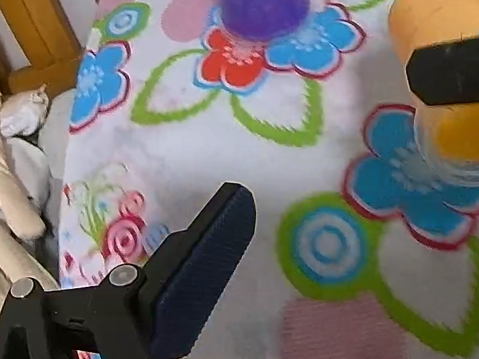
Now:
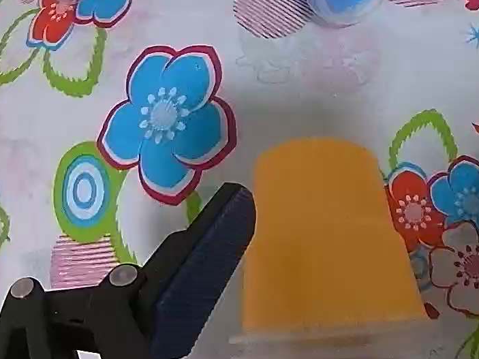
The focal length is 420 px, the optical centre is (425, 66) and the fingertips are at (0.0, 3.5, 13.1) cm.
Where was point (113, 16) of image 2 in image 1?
[322, 69]
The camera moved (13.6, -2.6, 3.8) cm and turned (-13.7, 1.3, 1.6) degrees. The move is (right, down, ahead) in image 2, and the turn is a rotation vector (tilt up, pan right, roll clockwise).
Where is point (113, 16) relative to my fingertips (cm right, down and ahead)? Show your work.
Same point in image 1: (322, 69)
Lens distortion: too large to triangulate
Depth by eye ≈ 22.4 cm
Right of the camera ≈ -21.0 cm
Down from the camera ≈ -3.4 cm
From the fingertips = (right, down, depth) - fingertips = (-21.0, -3.4, 22.4) - (0.0, 3.5, 13.1) = (-21.0, -6.9, 9.3) cm
Between the fingers? no
